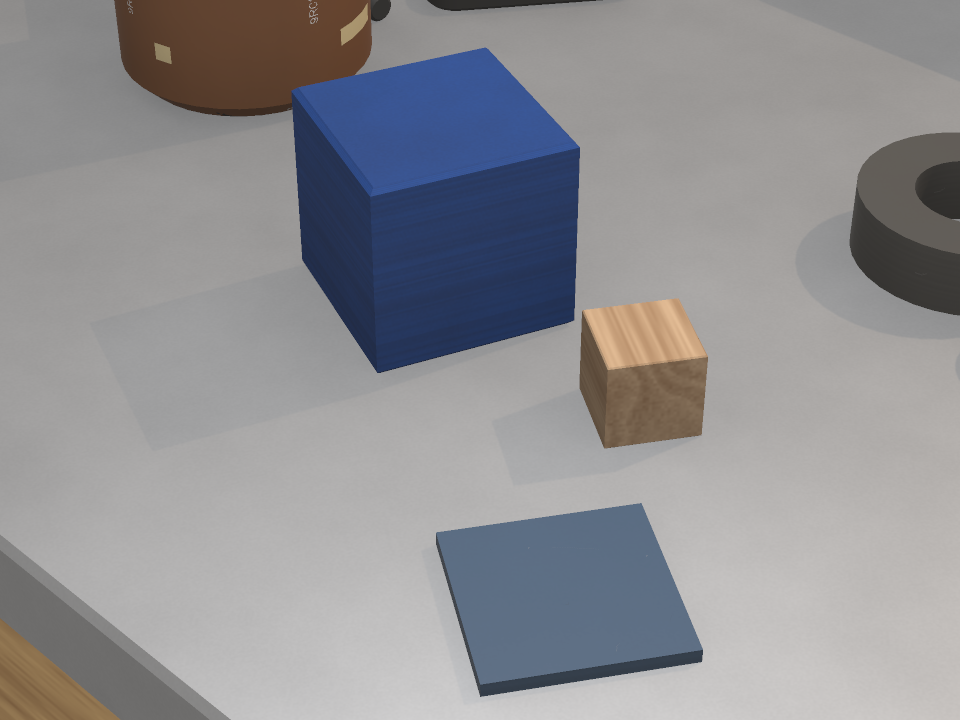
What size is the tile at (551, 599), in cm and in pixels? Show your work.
True span ≈ 4.9 cm
Opposite edges: (456, 614), (673, 580)
Apparent span = √((673 − 456)² + (614 − 580)²) = 220 px
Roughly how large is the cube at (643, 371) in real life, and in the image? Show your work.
True span ≈ 3.4 cm
Opposite edges: (635, 304), (652, 441)
Apparent span = √((652 − 635)² + (441 − 304)²) = 138 px
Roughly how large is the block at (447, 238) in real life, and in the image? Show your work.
True span ≈ 7.6 cm
Opposite edges: (410, 63), (471, 348)
Apparent span = √((471 − 410)² + (348 − 63)²) = 291 px
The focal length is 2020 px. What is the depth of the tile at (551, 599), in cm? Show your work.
Depth = focal length × true span / apparent span = 2020 × 4.9 / 220 = 45.0 cm
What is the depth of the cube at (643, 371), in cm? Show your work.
Depth = focal length × true span / apparent span = 2020 × 3.4 / 138 = 49.8 cm
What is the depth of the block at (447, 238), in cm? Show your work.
Depth = focal length × true span / apparent span = 2020 × 7.6 / 291 = 52.8 cm
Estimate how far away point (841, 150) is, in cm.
59.8
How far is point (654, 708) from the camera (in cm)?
41.9
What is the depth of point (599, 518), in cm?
46.1
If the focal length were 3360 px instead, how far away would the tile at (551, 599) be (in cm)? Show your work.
Depth = focal length × true span / apparent span = 3360 × 4.9 / 220 = 74.8 cm
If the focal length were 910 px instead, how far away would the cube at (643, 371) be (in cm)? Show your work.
Depth = focal length × true span / apparent span = 910 × 3.4 / 138 = 22.4 cm
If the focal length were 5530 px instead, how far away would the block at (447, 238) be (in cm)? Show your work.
Depth = focal length × true span / apparent span = 5530 × 7.6 / 291 = 144.4 cm
